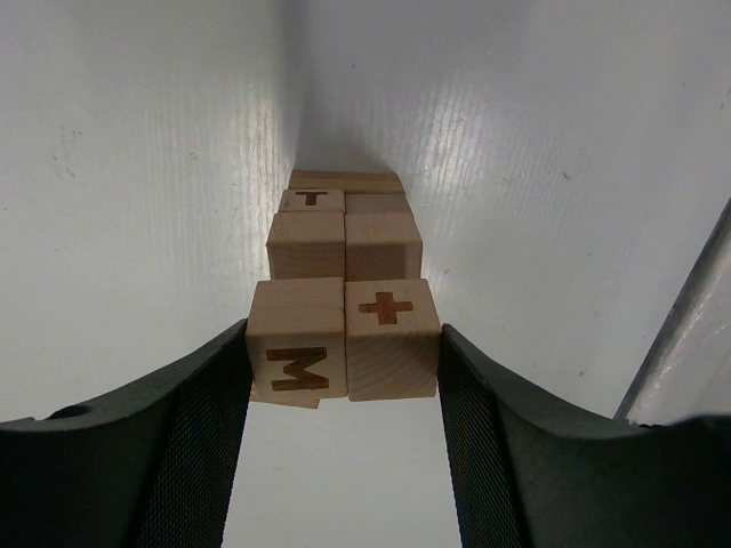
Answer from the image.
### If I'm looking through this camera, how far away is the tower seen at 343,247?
17.0 cm

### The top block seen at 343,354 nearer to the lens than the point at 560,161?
Yep

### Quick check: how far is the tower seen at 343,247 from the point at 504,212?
13.5 cm

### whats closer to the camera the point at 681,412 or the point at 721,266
The point at 721,266

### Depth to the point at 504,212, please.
26.6 cm

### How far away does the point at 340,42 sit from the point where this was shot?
21.4 cm

